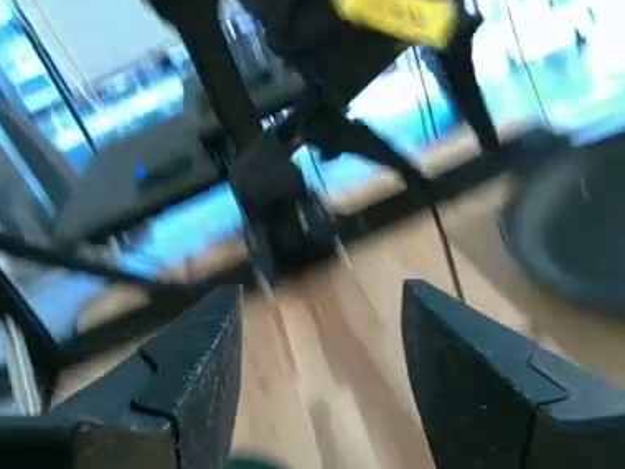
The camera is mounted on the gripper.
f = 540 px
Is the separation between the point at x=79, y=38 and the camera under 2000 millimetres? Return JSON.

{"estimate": false}

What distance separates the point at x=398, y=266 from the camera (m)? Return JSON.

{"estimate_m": 0.641}

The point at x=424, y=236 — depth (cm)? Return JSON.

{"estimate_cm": 66.9}

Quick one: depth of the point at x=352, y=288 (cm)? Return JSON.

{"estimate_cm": 63.9}

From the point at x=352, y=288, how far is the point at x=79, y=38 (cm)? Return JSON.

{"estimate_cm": 292.0}

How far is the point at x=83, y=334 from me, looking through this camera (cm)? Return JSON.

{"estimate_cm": 73.8}

